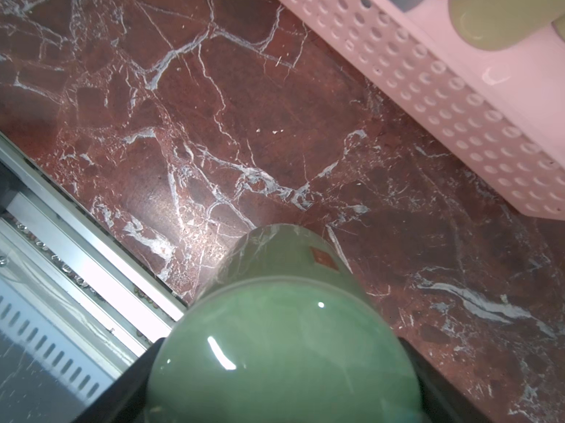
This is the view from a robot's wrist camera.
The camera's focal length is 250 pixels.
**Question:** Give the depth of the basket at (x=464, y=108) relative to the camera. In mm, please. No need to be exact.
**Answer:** about 163 mm

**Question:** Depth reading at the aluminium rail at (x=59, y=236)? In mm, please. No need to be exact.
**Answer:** about 234 mm

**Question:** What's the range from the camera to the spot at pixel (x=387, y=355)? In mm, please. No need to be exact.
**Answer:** about 66 mm

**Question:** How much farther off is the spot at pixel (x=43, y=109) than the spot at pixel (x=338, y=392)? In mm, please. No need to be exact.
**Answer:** about 170 mm

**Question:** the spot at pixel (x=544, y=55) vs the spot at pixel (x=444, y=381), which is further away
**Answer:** the spot at pixel (x=544, y=55)

